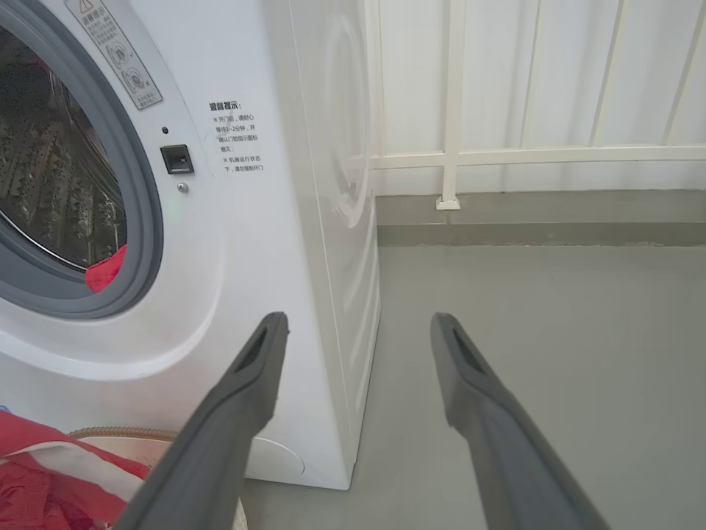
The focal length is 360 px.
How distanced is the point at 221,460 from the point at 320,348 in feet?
0.922

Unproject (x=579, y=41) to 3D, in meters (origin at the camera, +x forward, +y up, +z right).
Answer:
(1.036, 0.623, 0.630)

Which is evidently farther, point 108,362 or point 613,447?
point 613,447

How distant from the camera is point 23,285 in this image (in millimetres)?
405

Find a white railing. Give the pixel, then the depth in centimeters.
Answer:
(576, 154), 109.1 centimeters

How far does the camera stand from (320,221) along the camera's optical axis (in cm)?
33.3

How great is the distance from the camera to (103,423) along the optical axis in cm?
47.6

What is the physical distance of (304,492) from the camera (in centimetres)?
49.8

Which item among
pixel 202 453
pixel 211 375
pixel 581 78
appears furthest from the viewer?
pixel 581 78

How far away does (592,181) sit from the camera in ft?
4.022

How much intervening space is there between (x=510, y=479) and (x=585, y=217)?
1213 millimetres

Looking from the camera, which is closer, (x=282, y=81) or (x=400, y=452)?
(x=282, y=81)

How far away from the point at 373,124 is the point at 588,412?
37.97 inches

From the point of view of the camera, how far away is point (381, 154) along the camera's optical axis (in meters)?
1.195

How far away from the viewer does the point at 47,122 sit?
62.7cm

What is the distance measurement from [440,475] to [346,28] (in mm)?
603

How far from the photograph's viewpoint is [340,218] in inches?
16.38

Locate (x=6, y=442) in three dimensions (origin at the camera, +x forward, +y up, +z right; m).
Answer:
(0.242, -0.131, -0.257)
